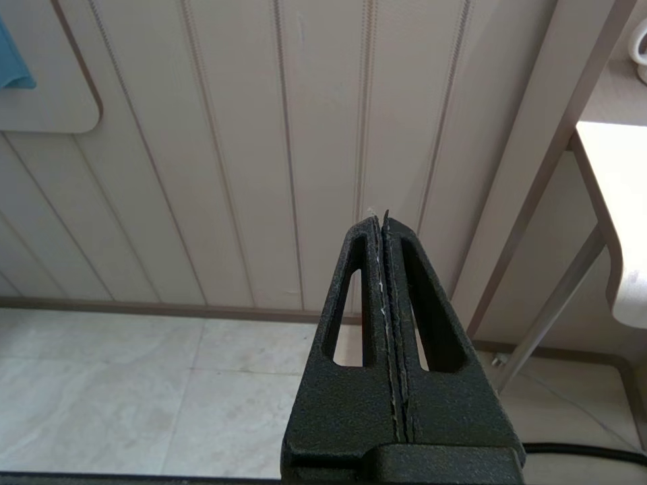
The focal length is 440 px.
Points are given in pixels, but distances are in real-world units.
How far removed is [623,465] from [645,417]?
0.12 m

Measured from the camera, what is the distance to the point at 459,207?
80.4 centimetres

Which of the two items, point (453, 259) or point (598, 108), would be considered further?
point (453, 259)

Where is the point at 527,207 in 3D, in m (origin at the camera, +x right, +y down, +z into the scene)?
(0.256, -0.044, 0.549)

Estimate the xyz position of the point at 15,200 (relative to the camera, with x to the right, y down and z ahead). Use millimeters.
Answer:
(-583, -79, 856)

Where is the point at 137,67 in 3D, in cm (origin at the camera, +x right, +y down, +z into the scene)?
(-26.2, -24.6, 63.4)

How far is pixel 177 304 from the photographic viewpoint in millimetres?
1092

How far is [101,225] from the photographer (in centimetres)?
89.5

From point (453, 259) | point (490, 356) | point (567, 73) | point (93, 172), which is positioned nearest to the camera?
point (567, 73)

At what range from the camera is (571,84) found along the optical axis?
0.43m

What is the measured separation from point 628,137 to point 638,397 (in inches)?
31.89

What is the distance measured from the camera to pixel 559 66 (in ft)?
1.55

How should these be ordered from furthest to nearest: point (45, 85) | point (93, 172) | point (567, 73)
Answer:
point (93, 172) > point (45, 85) > point (567, 73)

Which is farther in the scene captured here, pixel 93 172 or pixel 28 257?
pixel 28 257

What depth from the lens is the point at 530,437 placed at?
0.94 metres

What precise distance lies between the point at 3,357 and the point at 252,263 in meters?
0.66

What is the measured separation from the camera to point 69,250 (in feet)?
3.16

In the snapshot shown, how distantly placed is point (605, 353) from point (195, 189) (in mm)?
1011

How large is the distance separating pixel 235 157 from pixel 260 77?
0.516ft

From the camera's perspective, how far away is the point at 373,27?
0.57 meters

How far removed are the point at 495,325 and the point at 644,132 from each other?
662 millimetres

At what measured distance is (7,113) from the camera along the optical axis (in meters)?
0.70

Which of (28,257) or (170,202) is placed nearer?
(170,202)
